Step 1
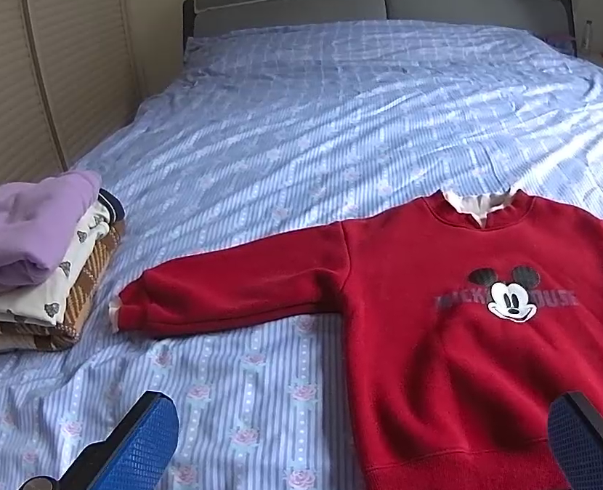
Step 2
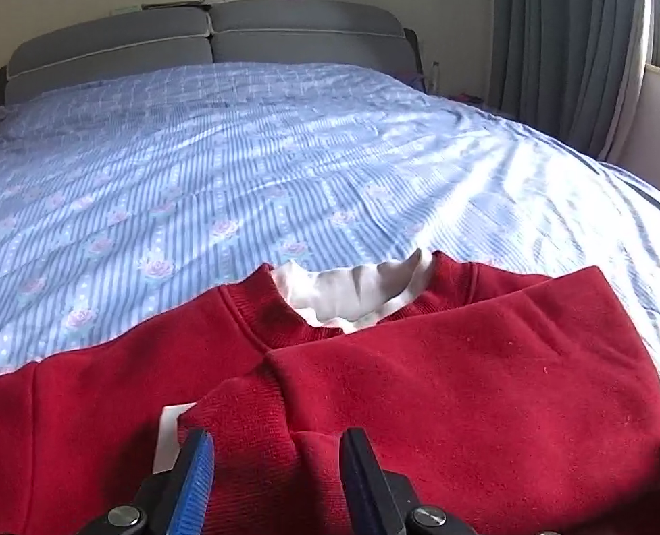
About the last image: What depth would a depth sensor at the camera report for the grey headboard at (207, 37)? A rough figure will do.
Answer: 59 inches
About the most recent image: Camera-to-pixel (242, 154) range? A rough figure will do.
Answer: 20 inches
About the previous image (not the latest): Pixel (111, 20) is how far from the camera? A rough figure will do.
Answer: 78 inches
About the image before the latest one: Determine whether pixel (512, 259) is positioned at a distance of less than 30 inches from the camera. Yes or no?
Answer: yes
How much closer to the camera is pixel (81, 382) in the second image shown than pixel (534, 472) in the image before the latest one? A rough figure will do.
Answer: 5 inches
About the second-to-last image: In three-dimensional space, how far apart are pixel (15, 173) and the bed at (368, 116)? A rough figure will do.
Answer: 51 inches
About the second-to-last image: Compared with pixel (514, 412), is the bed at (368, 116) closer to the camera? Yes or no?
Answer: no
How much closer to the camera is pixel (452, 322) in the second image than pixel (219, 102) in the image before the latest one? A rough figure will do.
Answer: 38 inches
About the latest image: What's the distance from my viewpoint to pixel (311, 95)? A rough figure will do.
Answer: 45 inches
